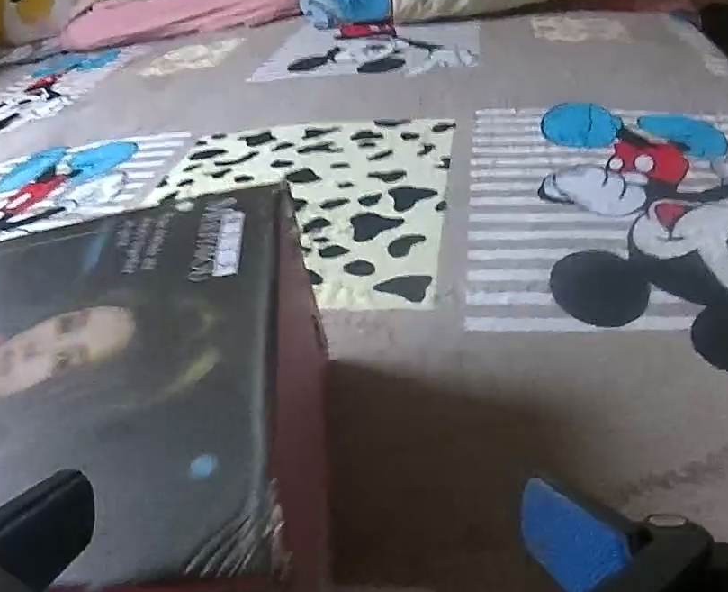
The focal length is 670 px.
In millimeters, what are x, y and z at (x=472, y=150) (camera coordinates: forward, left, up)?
(550, -92, 122)

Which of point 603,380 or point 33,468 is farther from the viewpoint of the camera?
point 603,380

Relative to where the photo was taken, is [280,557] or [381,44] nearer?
[280,557]

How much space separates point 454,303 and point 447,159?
19.5 cm

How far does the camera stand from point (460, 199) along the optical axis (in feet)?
1.577

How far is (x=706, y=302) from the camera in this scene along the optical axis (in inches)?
13.97

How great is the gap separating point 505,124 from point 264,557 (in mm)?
522

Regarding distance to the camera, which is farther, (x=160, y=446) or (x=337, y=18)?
(x=337, y=18)

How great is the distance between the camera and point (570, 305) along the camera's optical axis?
0.370m

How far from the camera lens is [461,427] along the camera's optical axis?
1.005 ft

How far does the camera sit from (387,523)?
0.877ft

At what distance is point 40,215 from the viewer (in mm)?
561

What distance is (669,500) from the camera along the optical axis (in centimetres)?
25.4

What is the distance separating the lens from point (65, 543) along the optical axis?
0.107 meters

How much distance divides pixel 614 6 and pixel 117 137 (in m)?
0.770

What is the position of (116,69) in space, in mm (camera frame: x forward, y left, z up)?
(975, 388, 365)

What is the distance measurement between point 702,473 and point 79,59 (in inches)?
48.31

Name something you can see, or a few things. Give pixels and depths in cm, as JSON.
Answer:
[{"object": "Mickey Mouse sheet", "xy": [489, 373], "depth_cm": 33.3}]
